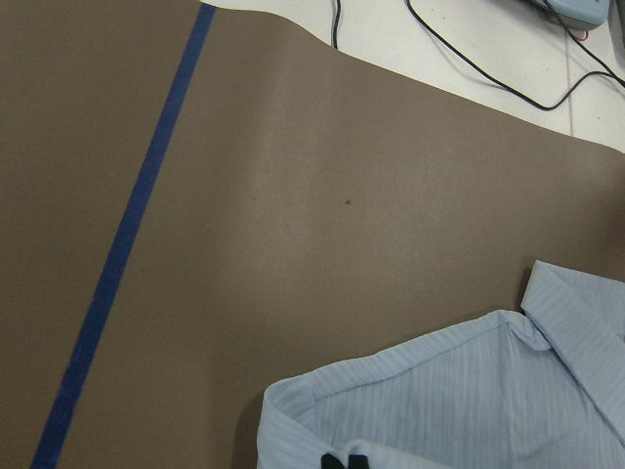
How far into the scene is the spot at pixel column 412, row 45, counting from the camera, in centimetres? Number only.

50.5

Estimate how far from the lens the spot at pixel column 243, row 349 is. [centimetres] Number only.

24.3

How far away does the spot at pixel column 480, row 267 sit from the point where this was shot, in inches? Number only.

12.0

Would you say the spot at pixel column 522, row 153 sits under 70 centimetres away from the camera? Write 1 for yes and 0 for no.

1

